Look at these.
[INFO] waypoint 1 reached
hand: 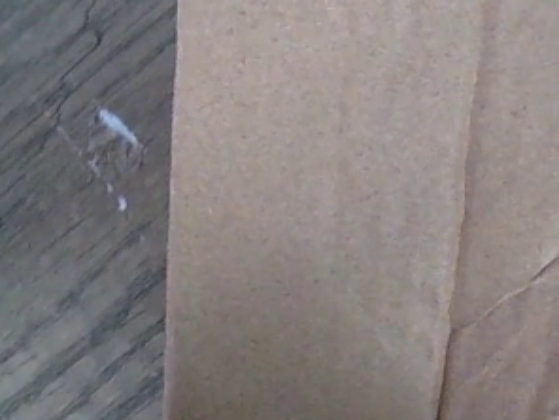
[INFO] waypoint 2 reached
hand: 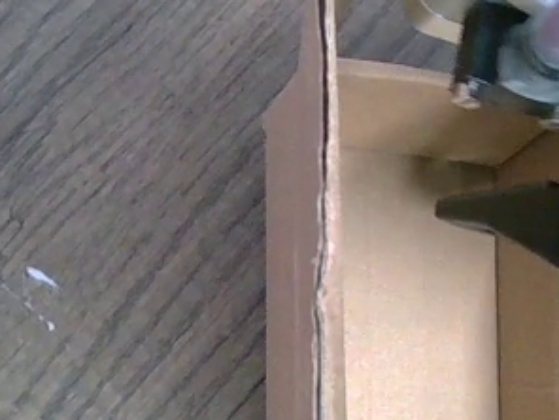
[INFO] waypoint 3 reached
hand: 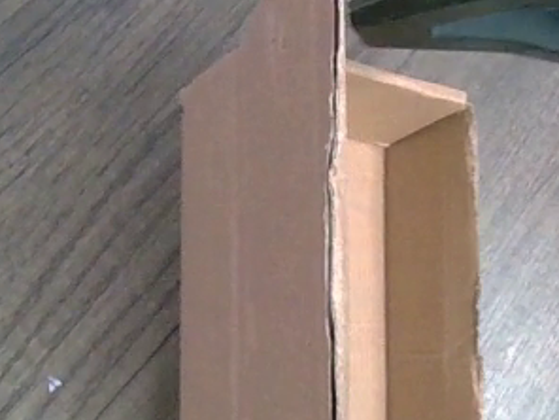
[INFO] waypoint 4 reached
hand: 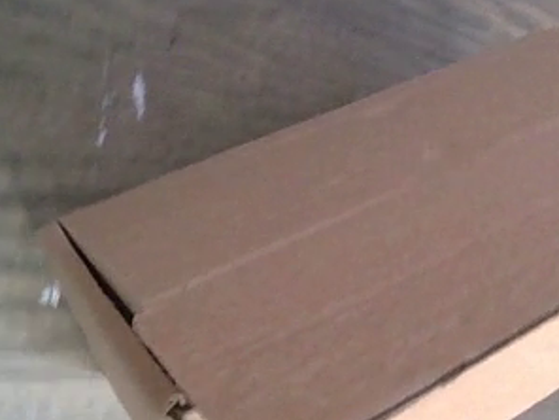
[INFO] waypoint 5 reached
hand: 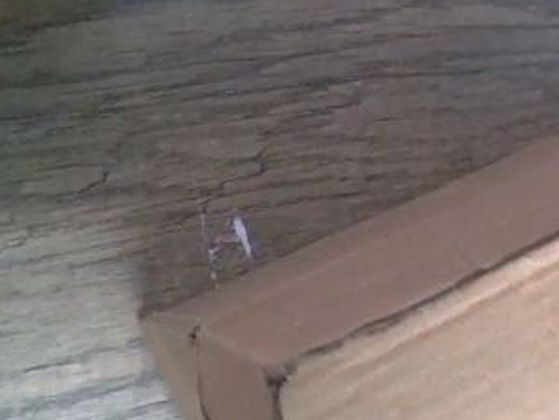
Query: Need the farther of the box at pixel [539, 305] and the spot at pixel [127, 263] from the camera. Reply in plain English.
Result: The spot at pixel [127, 263] is further.
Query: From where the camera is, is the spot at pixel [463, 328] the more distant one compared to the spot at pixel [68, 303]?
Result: nope
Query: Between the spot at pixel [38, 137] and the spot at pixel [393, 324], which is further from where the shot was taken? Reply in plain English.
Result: The spot at pixel [38, 137].
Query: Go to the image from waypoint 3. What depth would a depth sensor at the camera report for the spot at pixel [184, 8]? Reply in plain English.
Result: 13.5 inches.
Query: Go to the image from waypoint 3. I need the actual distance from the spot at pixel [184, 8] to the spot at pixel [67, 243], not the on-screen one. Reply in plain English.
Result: approx 4.6 inches
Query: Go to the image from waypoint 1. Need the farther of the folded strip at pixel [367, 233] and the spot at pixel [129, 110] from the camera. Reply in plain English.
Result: Looks like the spot at pixel [129, 110].
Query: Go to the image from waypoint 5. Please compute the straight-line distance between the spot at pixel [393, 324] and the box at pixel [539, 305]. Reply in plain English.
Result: About 1.4 inches apart.
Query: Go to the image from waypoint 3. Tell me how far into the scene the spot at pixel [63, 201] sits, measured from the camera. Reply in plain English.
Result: I'd estimate 12.4 inches.
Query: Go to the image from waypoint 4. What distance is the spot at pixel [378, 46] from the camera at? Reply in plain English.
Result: That's 10.9 inches.
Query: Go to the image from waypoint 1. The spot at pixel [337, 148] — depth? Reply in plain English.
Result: Estimated at 3.2 inches.
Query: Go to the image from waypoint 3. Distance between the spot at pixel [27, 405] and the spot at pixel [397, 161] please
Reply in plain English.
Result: Approximately 6.9 inches.
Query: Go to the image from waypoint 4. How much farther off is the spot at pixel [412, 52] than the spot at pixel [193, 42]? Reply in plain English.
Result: Something like 2.0 inches.
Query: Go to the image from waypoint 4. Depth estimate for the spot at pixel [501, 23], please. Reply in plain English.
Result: The camera is 12.4 inches from the spot at pixel [501, 23].
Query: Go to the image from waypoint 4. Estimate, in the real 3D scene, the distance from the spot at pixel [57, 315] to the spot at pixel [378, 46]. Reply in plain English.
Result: I'd say 5.9 inches.
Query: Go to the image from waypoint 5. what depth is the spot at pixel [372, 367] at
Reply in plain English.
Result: Maybe 4.7 inches.
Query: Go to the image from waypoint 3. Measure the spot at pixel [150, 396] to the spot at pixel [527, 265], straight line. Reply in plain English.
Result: It comes to 7.3 inches.
